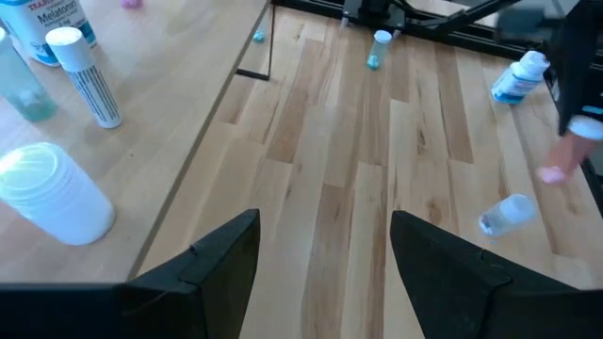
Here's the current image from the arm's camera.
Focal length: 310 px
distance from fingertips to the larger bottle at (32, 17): 27.4cm
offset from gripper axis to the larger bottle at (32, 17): 21.1cm to the left, 8.7cm up
